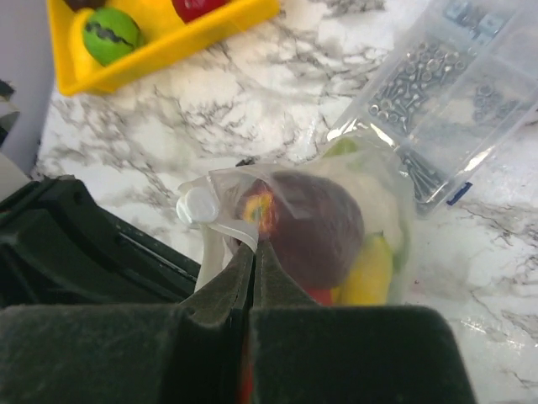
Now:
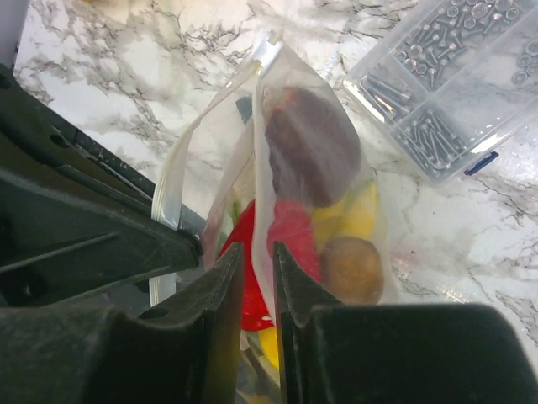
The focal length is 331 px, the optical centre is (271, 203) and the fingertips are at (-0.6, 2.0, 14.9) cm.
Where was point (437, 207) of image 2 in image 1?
[430, 237]
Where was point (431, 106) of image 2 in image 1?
[407, 148]
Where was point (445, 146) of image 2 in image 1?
[427, 181]
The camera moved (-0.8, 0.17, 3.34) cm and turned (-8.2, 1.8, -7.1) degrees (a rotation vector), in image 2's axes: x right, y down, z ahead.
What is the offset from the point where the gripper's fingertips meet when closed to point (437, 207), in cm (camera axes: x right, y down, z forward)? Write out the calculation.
Same point in image 1: (430, 237)
Lens distortion: small
With the camera's turn undone = (430, 237) rotated by (8.2, -1.8, 7.1) degrees = (414, 208)
Disparity in x = 414 − 437 = -23 px
Pixels from centre = 414 − 271 = 143 px
Depth = (focal length × move right − pixels from centre × move ahead) ÷ disparity = (331 × (-0.8) − 143 × 3.34) ÷ (-23) = (-264.8 − 477.62) ÷ (-23) = -742.42 ÷ (-23) = 32.3 cm
Right of the camera ≈ 16.4 cm
Down from the camera ≈ 0.4 cm
Offset = (right, down, depth) − fingertips = (16.4, 0.4, 32.3) − (-0.6, 2.0, 14.9) = (17.0, -1.6, 17.4) cm
Between the fingers? no
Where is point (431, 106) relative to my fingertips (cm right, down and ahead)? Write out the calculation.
Same point in image 1: (407, 148)
Lens distortion: small
With the camera's turn undone = (407, 148) rotated by (8.2, -1.8, 7.1) degrees = (408, 116)
Disparity in x = 408 − 431 = -23 px
Pixels from centre = 408 − 271 = 137 px
Depth = (focal length × move right − pixels from centre × move ahead) ÷ disparity = (331 × (-0.8) − 137 × 3.34) ÷ (-23) = (-264.8 − 457.58) ÷ (-23) = -722.38 ÷ (-23) = 31.4 cm
Right of the camera ≈ 15.4 cm
Down from the camera ≈ -9.3 cm
Offset = (right, down, depth) − fingertips = (15.4, -9.3, 31.4) − (-0.6, 2.0, 14.9) = (16.0, -11.3, 16.5) cm
Between the fingers? no
